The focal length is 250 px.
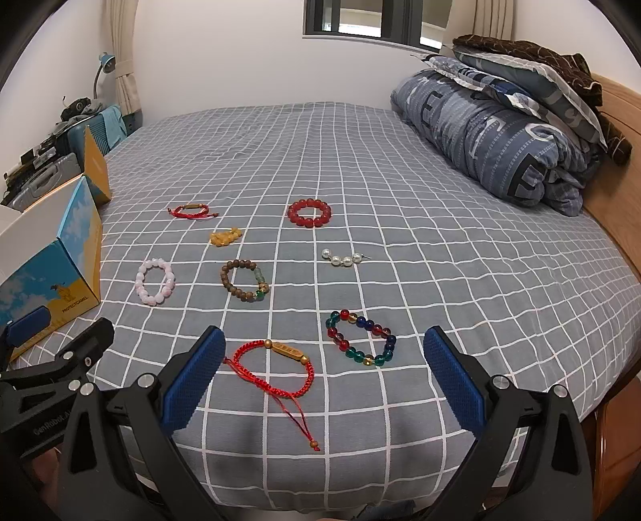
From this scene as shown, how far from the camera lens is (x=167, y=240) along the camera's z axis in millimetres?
319

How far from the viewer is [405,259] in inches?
12.43

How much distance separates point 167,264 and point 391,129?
0.944 m

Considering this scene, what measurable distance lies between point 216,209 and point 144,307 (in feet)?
0.713

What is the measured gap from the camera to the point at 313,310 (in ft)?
0.823

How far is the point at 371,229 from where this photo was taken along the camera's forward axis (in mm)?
362

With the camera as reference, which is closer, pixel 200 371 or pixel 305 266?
pixel 200 371

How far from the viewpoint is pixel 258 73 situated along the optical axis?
3.013ft

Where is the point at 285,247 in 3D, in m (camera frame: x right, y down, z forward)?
(-0.055, -0.017, 0.319)

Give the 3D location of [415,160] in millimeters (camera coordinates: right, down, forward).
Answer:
(267, -305, 674)

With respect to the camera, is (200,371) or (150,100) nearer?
(200,371)

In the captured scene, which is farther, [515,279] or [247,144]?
[247,144]

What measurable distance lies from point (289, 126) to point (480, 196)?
0.735 m

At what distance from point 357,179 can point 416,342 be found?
15.56 inches

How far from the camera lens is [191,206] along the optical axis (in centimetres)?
39.3

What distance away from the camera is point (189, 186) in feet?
1.552

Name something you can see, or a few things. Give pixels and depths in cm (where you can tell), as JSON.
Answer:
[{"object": "bed", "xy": [360, 160], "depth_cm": 63.4}, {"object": "red cord bracelet", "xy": [277, 370]}]

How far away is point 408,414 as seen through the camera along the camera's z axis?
0.545 ft
